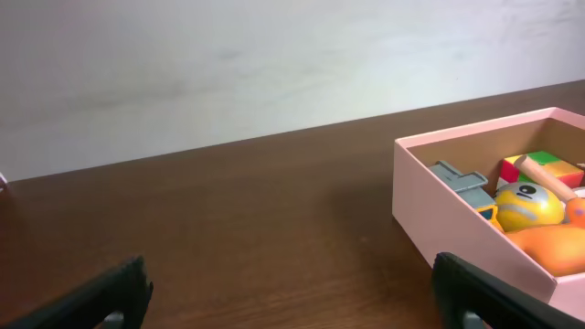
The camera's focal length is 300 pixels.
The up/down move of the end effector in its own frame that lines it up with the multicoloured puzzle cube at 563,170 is 0.07 metres down.
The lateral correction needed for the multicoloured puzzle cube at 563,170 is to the right.
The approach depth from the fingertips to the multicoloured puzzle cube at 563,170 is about 0.20 metres.
